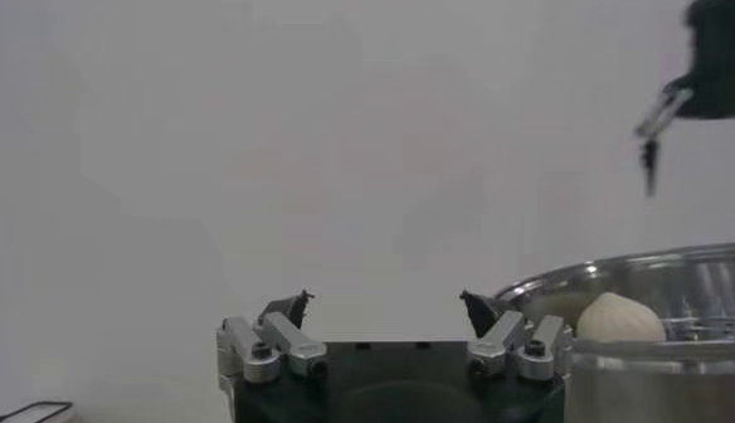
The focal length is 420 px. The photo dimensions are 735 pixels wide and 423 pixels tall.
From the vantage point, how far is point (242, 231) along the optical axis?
600mm

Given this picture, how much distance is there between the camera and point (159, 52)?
22.73 inches

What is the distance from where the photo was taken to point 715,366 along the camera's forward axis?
8.36 inches

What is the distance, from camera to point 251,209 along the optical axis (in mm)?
601

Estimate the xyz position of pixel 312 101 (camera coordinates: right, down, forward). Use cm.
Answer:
(-8.0, -16.1, 60.5)

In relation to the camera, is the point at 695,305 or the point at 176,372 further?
the point at 176,372

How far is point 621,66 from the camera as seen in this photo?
0.665m

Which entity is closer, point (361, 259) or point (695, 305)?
point (695, 305)

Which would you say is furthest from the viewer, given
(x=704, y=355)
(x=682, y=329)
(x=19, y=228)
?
(x=19, y=228)

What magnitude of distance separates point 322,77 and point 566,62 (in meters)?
0.384

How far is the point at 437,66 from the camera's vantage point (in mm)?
627

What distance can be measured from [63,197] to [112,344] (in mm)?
219

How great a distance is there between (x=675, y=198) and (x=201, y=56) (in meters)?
0.767

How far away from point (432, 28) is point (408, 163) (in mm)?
206

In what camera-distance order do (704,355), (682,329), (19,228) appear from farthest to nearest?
(19,228)
(682,329)
(704,355)

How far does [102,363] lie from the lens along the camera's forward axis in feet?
1.921

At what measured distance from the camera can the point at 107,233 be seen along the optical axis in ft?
1.902

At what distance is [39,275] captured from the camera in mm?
571

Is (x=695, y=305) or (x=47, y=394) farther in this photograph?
(x=47, y=394)

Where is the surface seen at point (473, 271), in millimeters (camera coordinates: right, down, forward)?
(162, 91, 639)

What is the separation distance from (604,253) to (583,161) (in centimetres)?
15.0

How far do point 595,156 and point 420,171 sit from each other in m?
0.287

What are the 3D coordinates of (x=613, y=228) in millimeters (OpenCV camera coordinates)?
(392, 27, 663)
